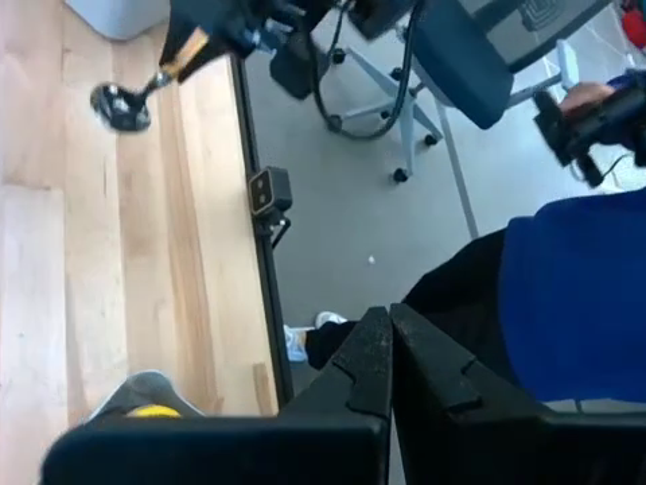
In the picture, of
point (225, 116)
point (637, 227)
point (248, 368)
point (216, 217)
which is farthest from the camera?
point (637, 227)

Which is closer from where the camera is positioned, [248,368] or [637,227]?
[248,368]

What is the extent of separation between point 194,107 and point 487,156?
235.2 centimetres

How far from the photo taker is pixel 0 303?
1.167ft

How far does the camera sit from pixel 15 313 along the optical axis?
1.176 feet

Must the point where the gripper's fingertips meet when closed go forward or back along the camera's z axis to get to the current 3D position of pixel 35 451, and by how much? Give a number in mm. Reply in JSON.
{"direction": "forward", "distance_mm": 228}

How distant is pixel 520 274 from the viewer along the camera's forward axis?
77.0cm

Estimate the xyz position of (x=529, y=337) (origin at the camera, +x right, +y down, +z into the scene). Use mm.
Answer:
(362, 166, 740)

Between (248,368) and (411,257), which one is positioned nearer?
(248,368)

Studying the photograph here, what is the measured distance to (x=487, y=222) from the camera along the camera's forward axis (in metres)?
2.331

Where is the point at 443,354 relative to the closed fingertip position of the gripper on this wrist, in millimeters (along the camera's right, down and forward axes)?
(5, 0, -33)

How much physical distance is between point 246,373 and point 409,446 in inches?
15.42

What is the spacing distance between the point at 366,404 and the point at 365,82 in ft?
7.125

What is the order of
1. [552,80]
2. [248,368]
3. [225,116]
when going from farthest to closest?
[552,80]
[225,116]
[248,368]

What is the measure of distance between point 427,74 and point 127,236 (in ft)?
4.817

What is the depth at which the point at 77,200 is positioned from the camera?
414 mm

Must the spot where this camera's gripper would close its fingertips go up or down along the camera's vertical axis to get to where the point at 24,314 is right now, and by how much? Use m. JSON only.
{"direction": "down", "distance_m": 0.038}

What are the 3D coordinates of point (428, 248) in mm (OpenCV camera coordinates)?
(485, 28, 1975)

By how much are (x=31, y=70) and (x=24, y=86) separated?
0.020 meters

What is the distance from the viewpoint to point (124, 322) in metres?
0.401

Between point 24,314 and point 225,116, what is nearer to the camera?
point 24,314

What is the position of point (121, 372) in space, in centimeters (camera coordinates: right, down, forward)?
(-17.5, 11.3, 38.7)

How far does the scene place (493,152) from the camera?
2.612 metres

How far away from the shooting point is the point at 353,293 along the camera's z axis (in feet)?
5.389

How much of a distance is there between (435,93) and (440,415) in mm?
1812

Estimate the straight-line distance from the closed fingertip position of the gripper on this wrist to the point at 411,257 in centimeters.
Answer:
181.9

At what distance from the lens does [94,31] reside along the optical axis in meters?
0.479
